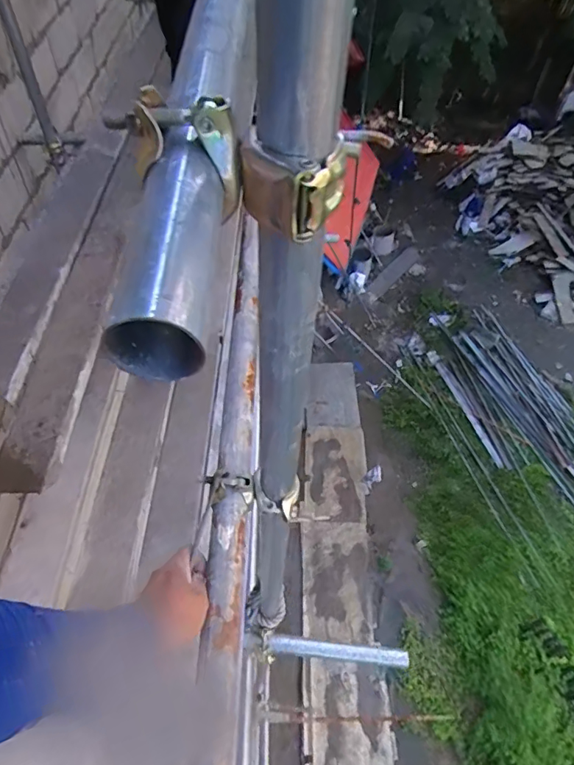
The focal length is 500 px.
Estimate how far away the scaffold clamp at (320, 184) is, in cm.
31.5
